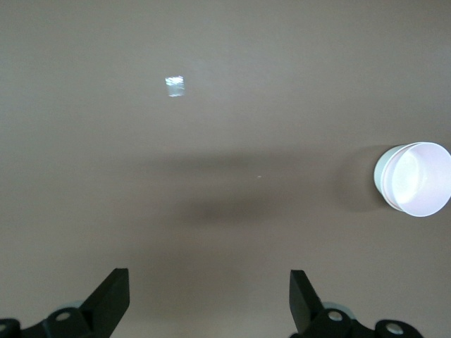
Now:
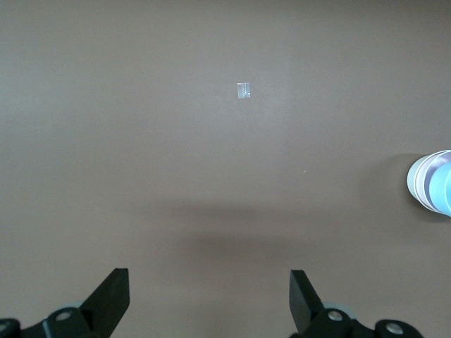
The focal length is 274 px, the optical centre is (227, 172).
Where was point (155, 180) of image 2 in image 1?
[83, 204]
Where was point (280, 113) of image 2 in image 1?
[222, 112]
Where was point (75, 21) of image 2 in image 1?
out of view
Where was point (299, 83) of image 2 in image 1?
[241, 72]
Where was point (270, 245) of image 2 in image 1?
[227, 262]
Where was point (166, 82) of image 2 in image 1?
[76, 83]
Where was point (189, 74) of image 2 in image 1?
[104, 71]
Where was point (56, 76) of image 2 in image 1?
out of view
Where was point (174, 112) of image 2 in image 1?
[92, 121]
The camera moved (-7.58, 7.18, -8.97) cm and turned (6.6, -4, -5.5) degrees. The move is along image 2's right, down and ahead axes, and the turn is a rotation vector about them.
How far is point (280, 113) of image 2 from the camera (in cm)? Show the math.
Same point in image 1: (222, 112)
Lens distortion: small
Without the rotation = (222, 112) rotated by (-6.6, 4, 5.5) degrees = (245, 145)
Parallax in x = 245 - 280 = -35 px
Pixels from centre = 245 - 227 = 18 px
Depth = (focal length · move right - pixels from centre · move ahead) / parallax = (274 · (-7.58) - 18 · (-8.97)) / (-35) = (-2076.92 - (-161.46)) / (-35) = -1915.46 / (-35) = 54.7 cm
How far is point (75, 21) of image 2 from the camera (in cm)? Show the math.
Same point in image 1: out of view, so can't triangulate
Depth ≈ 55.8 cm
